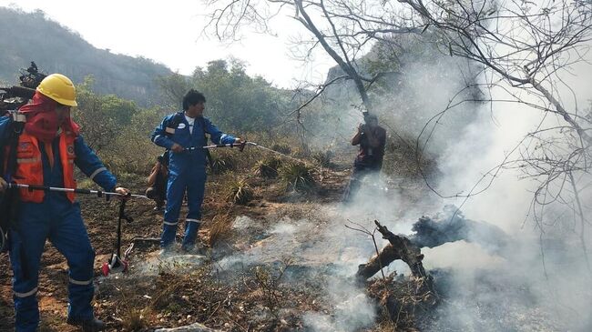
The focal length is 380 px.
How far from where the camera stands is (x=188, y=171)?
15.4 feet

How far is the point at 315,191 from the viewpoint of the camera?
26.8ft

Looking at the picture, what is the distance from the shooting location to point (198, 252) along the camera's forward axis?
186 inches

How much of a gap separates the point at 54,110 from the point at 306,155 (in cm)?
890

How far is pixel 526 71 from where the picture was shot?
9.01 feet

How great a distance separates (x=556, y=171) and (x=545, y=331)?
1.43m

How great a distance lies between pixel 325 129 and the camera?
14.8 m

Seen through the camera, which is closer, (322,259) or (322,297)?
(322,297)

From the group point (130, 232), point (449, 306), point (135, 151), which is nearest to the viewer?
point (449, 306)

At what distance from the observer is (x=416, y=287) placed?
3.51m

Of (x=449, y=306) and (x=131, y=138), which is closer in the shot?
(x=449, y=306)

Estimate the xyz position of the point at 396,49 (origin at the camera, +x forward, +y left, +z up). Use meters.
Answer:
(10.52, -2.82, 3.27)

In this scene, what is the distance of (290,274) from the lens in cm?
416

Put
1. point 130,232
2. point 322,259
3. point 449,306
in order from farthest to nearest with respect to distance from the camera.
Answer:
point 130,232 → point 322,259 → point 449,306

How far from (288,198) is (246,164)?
2973 mm

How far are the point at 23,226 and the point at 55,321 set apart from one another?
1047 mm

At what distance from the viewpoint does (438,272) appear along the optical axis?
4188 mm

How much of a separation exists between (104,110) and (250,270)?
11296 millimetres

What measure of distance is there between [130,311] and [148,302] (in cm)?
40

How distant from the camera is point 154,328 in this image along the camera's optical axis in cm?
309

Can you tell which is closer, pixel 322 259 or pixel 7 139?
pixel 7 139

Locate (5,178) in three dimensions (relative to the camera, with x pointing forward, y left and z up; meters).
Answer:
(2.75, 2.12, -0.09)

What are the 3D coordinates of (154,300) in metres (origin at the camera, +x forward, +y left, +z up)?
(3.40, 1.28, -1.22)
